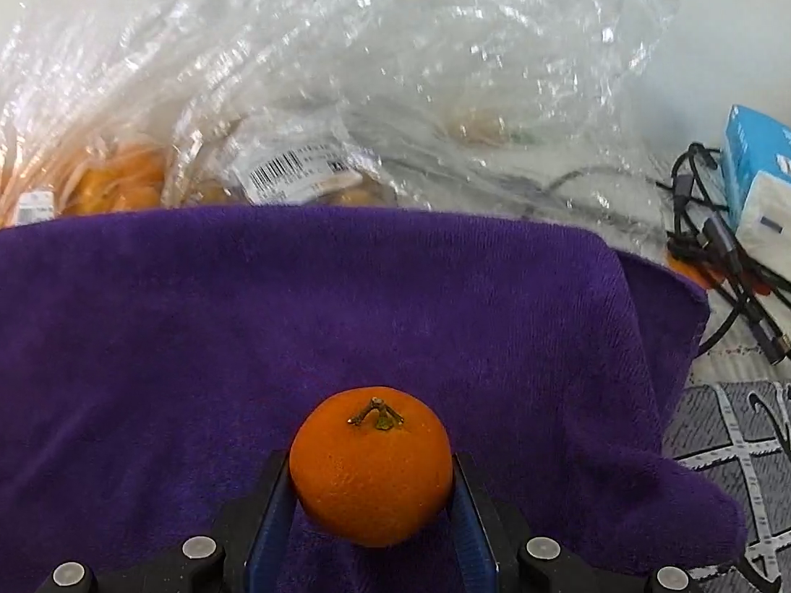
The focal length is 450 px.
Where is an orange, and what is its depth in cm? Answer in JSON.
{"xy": [372, 476], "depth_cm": 9.4}
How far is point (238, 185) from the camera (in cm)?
18.4
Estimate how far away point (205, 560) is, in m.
0.07
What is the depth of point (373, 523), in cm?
9.4
